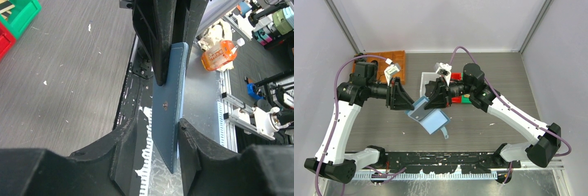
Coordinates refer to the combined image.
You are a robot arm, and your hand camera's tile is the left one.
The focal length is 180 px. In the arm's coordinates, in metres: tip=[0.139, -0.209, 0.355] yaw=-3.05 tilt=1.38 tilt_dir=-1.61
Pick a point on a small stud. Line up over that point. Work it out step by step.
Small stud: pixel (164, 105)
Going straight down, the gripper lands at: (71, 162)
Offset right in the picture ≈ 0.006 m
Offset up in the picture ≈ 0.013 m
Picture right, in the arm's axes = (cos(yaw), sin(yaw)) = (cos(-3.05), sin(-3.05)) = (-0.996, -0.091)
Picture up, in the arm's axes = (-sin(yaw), cos(yaw)) = (0.091, -0.996)
Move = offset right × picture right + offset up × picture up = 0.006 × (-0.996, -0.091) + 0.013 × (0.091, -0.996) = (-0.005, -0.013) m
Goal = tip + move = (0.139, -0.209) + (-0.005, -0.013) = (0.134, -0.222) m
Length of the move = √((-0.005)² + (-0.013)²) = 0.014 m
Lined up to begin with (within 0.02 m)? 0.014 < 0.02, so yes
